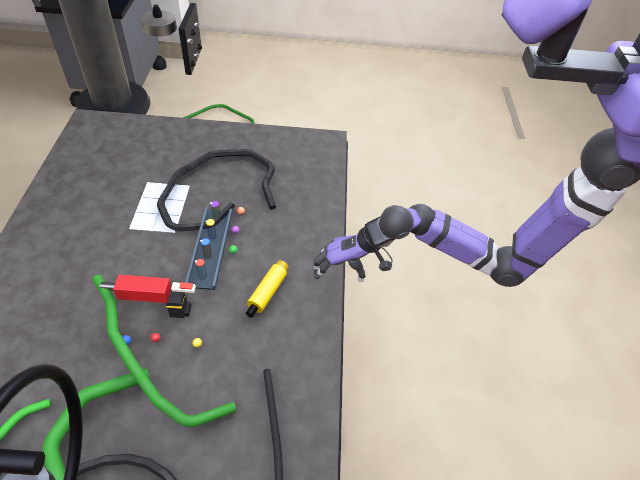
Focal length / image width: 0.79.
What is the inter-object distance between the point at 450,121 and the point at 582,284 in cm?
140.7

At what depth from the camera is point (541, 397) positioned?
2210mm

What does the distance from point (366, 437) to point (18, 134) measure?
2697mm

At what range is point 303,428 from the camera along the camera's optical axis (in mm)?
1284

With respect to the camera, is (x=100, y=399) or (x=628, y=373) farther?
(x=628, y=373)

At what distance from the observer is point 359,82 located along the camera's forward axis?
145.30 inches

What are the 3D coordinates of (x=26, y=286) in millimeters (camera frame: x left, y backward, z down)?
(867, -1502, 137)

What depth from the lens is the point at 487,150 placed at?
3279 mm

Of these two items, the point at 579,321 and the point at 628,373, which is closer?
the point at 628,373

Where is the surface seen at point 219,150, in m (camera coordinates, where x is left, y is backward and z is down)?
(0.372, -1.884, -0.332)

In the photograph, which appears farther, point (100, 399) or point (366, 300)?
point (366, 300)

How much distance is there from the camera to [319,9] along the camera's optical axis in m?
3.854

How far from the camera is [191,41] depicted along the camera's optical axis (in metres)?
2.418

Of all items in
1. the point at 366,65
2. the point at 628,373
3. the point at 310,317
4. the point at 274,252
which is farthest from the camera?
the point at 366,65

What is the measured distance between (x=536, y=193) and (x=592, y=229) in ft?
1.210

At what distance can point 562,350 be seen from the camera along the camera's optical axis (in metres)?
2.366

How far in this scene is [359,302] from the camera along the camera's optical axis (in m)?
2.468

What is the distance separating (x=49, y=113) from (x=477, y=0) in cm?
308.1

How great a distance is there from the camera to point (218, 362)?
138.4 centimetres

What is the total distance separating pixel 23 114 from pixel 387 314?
8.560ft

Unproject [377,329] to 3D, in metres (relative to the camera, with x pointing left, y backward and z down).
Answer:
(-0.269, -2.377, 0.418)

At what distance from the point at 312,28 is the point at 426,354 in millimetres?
2788

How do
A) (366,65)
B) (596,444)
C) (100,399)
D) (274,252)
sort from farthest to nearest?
(366,65) → (596,444) → (274,252) → (100,399)
